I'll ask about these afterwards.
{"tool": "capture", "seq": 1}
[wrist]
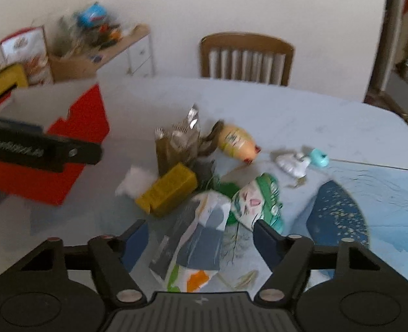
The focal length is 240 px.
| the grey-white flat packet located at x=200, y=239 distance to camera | 21.5 centimeters |
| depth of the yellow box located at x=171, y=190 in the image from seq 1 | 30.3 centimeters |
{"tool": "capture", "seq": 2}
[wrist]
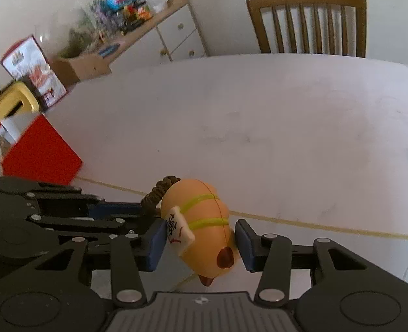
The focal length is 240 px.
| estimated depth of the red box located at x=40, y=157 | 28.2 centimeters |
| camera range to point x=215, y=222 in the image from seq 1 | 22.4 centimeters |
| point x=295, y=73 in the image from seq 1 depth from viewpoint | 119.9 centimeters |
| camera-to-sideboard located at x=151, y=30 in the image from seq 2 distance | 74.4 centimeters |
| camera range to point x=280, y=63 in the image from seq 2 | 35.4 centimeters |
